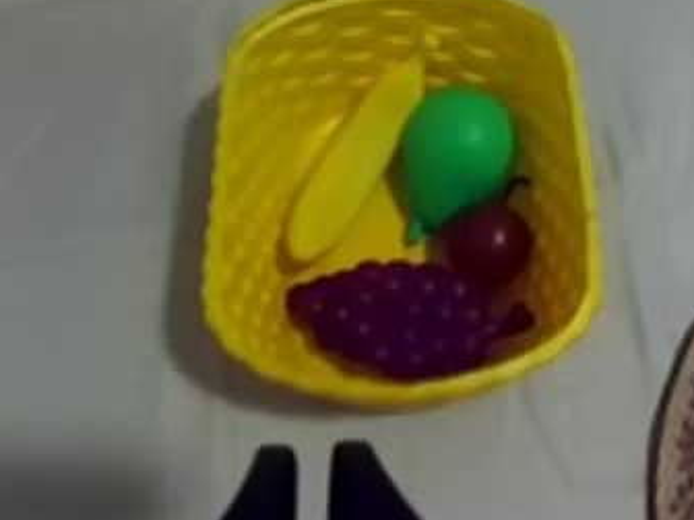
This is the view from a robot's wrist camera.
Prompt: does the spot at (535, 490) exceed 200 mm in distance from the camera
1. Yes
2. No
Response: 1. Yes

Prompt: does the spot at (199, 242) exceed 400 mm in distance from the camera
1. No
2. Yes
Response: 2. Yes

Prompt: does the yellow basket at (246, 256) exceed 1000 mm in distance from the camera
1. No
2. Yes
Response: 1. No

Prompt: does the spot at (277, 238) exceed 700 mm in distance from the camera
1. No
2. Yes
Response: 1. No

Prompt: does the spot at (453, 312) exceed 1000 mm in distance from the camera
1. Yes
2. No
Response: 2. No

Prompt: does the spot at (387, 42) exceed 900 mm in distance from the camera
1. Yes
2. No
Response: 2. No

